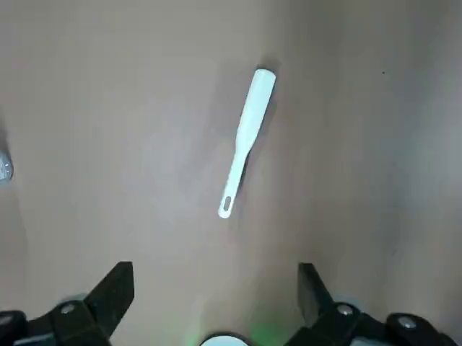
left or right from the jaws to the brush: right
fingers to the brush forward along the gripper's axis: 36.7 centimeters
